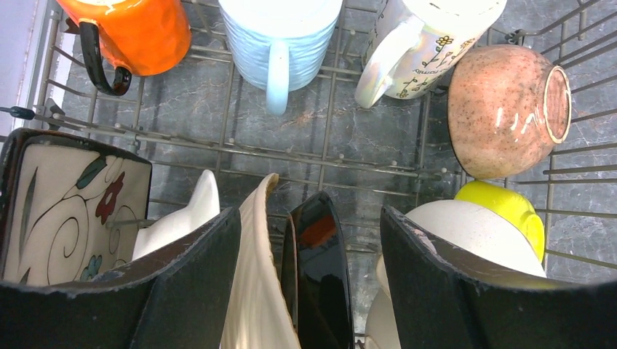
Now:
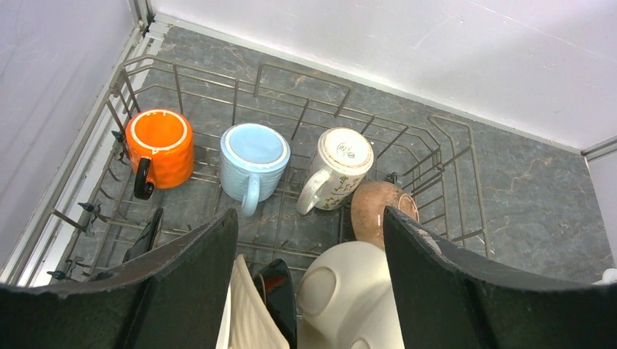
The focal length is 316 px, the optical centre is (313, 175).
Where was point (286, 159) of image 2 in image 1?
[334, 15]
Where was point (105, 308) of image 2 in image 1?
on the gripper
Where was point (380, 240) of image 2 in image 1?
[498, 152]
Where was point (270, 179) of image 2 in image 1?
[308, 51]
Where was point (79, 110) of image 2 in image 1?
out of view
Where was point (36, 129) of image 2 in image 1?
out of view
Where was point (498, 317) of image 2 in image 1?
on the gripper
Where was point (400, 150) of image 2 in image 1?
out of view
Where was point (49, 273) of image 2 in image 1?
hidden
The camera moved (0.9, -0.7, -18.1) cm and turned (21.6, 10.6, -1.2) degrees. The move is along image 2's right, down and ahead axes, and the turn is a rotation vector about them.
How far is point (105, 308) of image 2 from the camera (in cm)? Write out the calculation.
In image 1: it moves with the camera, so can't triangulate
Depth by eye ≈ 5.3 cm
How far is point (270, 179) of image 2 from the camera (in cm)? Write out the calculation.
In image 1: (308, 51)
Lens distortion: small
Without the rotation = (308, 51) rotated by (-21.6, -10.6, 1.2) degrees = (252, 175)
Shift in x = 252 - 270 = -18 px
Pixels from centre = 252 - 313 = -61 px
Depth = (focal length · move right - pixels from centre · move ahead) / shift = (316 · 0.9 - (-61) · (-18.1)) / (-18) = (284.4 - 1104.1) / (-18) = -819.7 / (-18) = 45.5 cm
